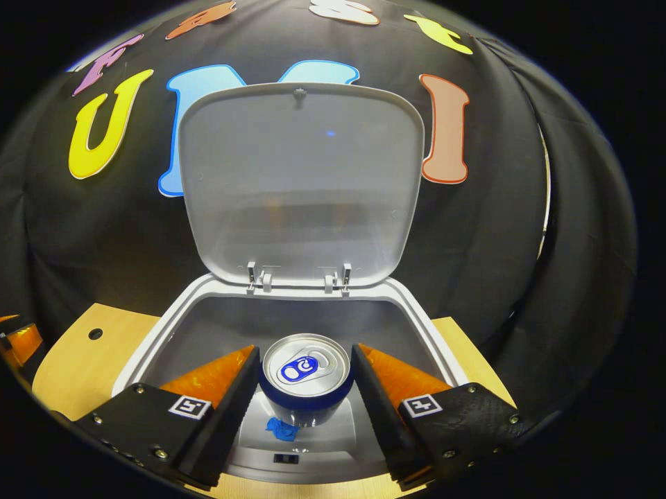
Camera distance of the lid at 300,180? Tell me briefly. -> Roughly 162 mm.
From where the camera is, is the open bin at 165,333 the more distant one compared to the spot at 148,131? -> No
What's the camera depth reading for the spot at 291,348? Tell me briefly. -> Somewhere near 130 mm.
